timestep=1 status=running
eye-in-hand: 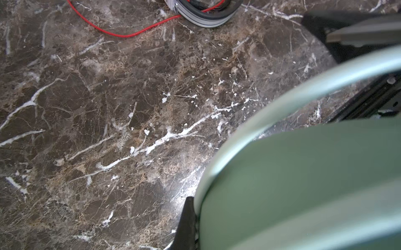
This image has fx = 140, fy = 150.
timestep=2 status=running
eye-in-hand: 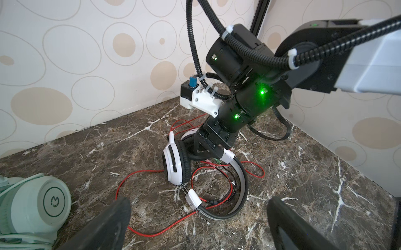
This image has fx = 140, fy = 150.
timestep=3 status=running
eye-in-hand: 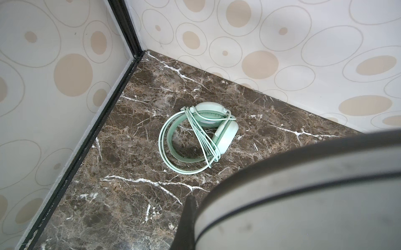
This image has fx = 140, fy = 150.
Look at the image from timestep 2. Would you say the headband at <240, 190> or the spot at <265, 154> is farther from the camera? The spot at <265, 154> is deeper.
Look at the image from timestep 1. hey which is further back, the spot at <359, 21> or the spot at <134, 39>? It would be the spot at <134, 39>.
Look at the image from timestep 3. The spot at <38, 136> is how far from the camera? Looks like 32.8 centimetres.
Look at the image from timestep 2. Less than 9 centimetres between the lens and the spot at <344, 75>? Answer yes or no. No.
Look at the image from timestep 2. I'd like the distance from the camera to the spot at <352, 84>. Depth: 14.0 centimetres.
